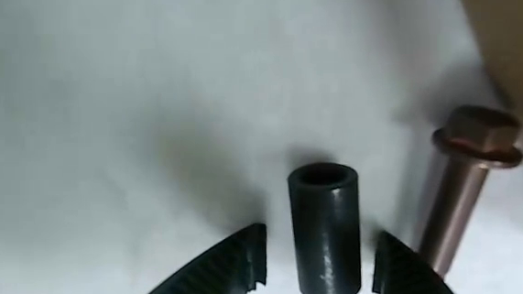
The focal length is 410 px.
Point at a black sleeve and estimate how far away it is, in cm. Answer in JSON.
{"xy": [326, 233], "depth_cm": 11.3}
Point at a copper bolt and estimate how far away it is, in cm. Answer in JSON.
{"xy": [466, 180], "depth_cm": 10.8}
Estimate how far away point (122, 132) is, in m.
0.110
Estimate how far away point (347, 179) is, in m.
0.111
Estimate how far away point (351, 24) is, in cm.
10.2
